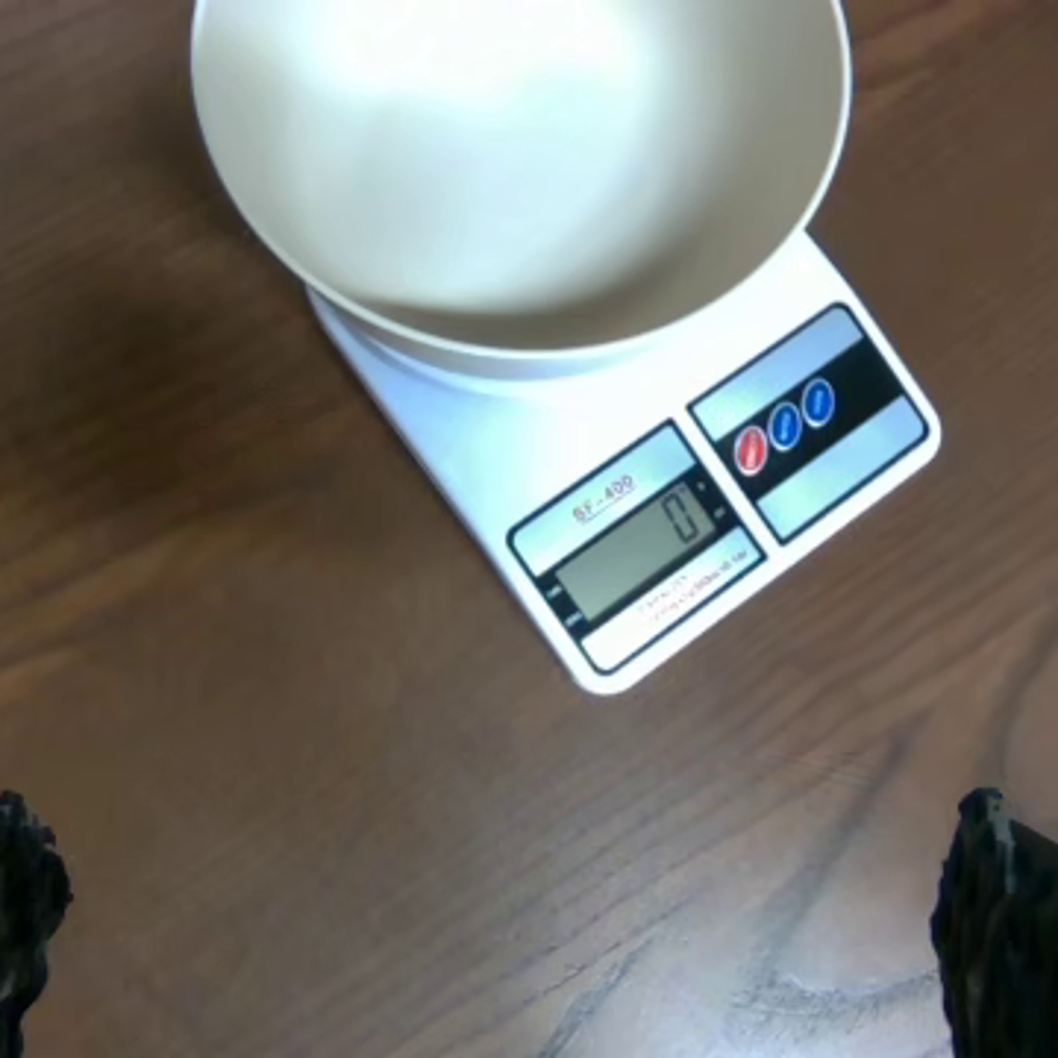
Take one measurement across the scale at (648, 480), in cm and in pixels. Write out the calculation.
Real size ≈ 15.1 cm
Edge pixels: (452, 504), (813, 245)
Apparent size = √((813 − 452)² + (504 − 245)²) = 444 px
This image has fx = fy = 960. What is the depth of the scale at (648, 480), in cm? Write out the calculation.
Depth = focal length × real size ÷ apparent size = 960 × 15.1 ÷ 444 = 32.6 cm
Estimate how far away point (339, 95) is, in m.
0.289
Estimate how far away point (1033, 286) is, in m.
0.349
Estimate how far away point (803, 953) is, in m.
0.300
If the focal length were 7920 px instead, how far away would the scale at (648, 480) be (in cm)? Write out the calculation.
Depth = focal length × real size ÷ apparent size = 7920 × 15.1 ÷ 444 = 269.4 cm
